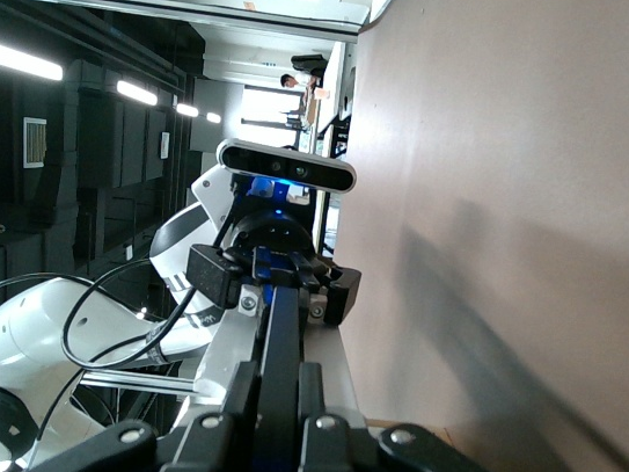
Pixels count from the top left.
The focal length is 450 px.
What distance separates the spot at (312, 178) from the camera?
About 323 mm
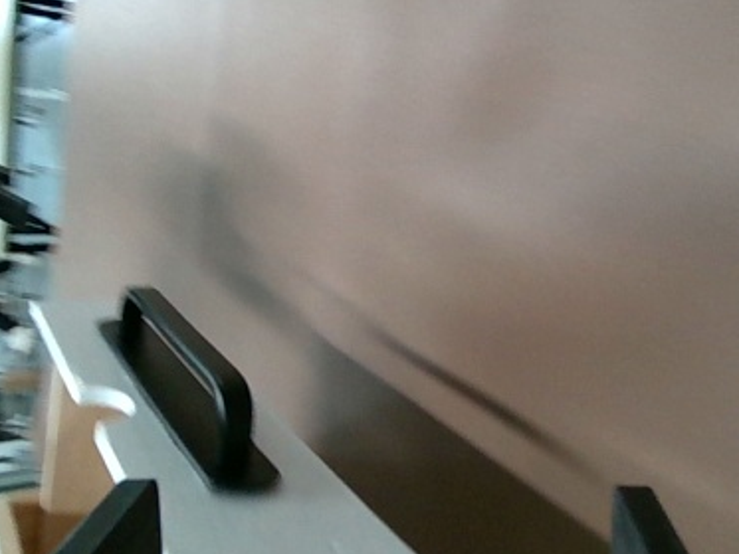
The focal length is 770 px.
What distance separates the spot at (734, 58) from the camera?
About 269 mm
